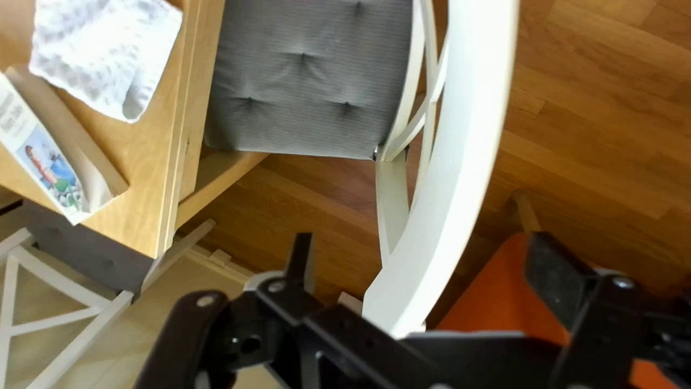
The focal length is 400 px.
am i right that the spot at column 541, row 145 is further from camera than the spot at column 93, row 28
Yes.
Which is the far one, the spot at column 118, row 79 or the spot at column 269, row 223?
My answer is the spot at column 269, row 223.
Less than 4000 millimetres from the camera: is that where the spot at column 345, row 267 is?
Yes.
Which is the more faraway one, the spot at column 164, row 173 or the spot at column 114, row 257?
The spot at column 114, row 257.
